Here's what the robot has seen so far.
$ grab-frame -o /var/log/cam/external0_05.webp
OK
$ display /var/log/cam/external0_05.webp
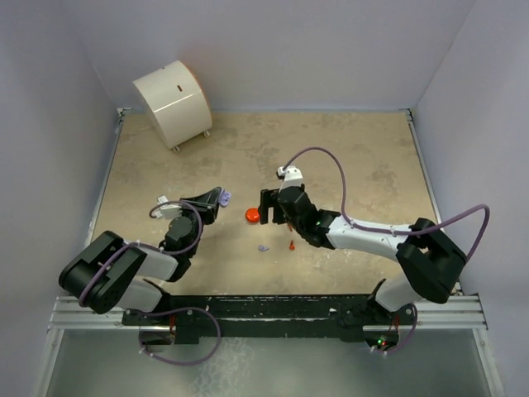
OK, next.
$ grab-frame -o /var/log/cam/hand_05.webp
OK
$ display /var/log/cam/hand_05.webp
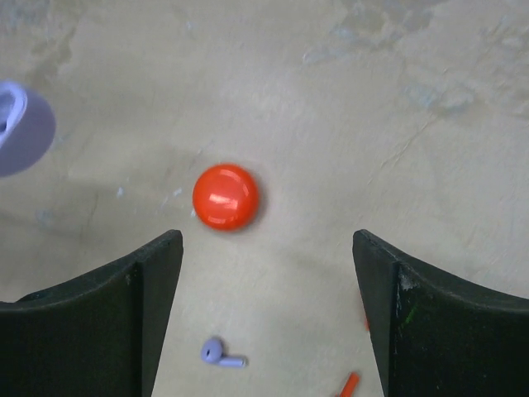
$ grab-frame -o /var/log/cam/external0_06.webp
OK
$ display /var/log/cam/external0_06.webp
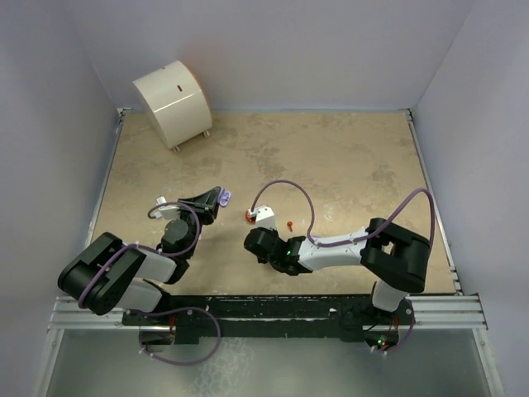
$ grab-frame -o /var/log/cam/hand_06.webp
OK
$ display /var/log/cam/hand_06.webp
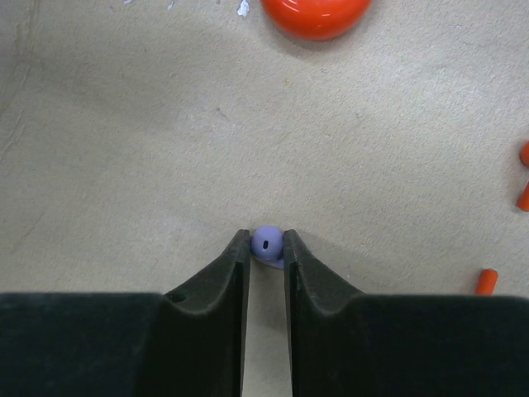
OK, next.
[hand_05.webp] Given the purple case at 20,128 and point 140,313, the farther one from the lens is the purple case at 20,128.
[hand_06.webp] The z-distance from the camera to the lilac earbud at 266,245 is 14.7 centimetres.
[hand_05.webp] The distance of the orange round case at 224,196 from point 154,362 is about 12.8 centimetres.
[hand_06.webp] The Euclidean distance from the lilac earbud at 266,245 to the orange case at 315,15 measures 9.7 centimetres.
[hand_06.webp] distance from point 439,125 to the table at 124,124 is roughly 14.5 centimetres
